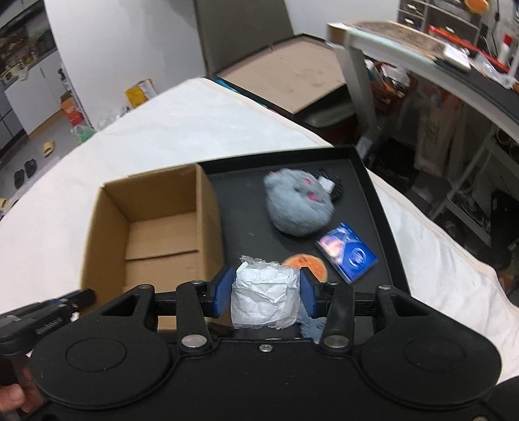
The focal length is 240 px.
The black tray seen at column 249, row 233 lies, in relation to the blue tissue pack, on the left side of it in the image.
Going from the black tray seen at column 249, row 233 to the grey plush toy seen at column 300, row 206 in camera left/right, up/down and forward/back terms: 2.6 inches to the right, 1.5 inches up and 2.1 inches back.
